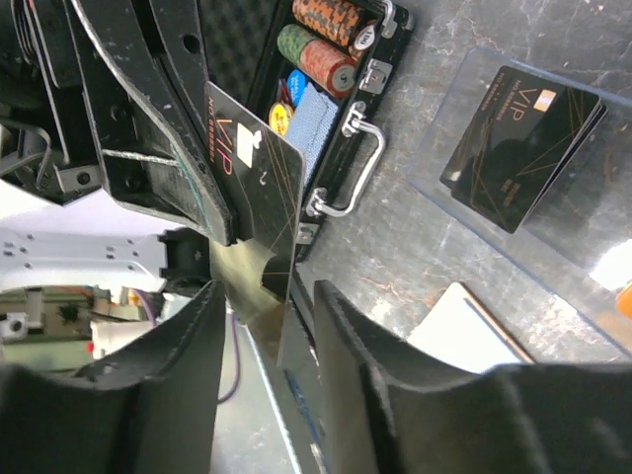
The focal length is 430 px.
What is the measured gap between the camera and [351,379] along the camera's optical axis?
8.1 cm

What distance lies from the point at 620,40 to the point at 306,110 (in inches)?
11.77

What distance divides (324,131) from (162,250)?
251mm

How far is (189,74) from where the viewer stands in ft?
0.52

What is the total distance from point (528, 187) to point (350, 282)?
22.7 cm

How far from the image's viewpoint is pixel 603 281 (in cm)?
26.3

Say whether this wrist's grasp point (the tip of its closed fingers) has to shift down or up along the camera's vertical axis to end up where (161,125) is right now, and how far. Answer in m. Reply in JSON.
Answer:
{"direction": "up", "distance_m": 0.057}

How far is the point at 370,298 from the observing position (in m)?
0.43

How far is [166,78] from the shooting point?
0.15 m

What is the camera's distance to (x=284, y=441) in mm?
536

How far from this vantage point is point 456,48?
358 millimetres

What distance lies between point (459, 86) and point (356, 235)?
0.555 ft

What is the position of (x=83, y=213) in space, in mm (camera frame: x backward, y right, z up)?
(-470, -270, 27)

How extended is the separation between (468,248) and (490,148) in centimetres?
8.6

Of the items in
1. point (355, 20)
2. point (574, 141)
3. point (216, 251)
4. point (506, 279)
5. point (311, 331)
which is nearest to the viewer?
point (216, 251)

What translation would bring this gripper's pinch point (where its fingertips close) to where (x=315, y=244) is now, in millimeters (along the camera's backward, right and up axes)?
(-365, 14, 9)

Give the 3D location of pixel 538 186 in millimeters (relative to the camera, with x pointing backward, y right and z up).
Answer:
(-257, 127, 29)

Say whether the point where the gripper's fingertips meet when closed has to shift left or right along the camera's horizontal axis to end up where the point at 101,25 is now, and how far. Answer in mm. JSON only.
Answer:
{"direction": "left", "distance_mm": 61}

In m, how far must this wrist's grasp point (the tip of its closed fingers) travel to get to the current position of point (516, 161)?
0.19

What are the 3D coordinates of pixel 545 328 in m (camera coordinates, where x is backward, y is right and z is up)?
(-0.288, 0.147, -0.059)

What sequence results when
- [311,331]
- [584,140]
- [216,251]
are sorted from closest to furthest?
[216,251] → [584,140] → [311,331]

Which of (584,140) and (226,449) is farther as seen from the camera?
(226,449)

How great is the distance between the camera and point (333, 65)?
1.390 ft

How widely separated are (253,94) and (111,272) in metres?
0.30

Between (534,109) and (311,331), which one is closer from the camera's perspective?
(534,109)

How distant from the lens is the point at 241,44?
1.862 ft

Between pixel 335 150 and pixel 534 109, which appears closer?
pixel 534 109
